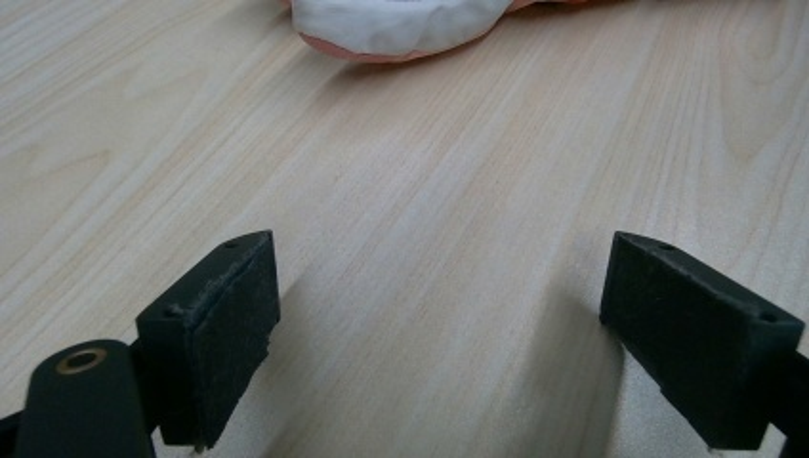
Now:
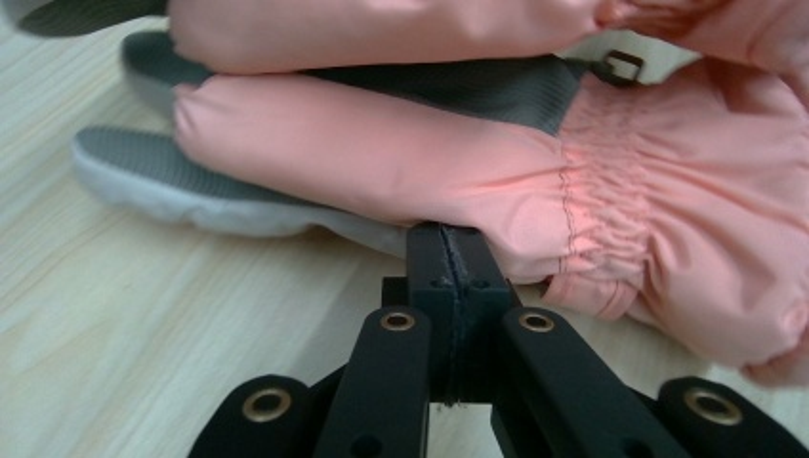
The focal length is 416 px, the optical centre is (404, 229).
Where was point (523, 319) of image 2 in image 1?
on the gripper
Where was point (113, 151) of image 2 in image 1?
out of view
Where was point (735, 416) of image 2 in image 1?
on the gripper
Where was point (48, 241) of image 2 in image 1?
[144, 25]
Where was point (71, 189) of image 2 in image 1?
out of view
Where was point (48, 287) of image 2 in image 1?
[146, 54]
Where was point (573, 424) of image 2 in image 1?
on the gripper
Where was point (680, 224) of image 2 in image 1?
out of view
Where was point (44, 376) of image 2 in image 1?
[145, 110]
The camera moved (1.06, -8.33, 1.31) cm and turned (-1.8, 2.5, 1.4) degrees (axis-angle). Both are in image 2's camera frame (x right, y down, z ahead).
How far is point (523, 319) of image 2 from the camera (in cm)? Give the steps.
Same point in image 1: it moves with the camera, so can't triangulate
Estimated depth: about 7.2 cm
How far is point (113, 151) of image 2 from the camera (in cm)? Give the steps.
Same point in image 1: out of view, so can't triangulate
Estimated depth: about 10.7 cm
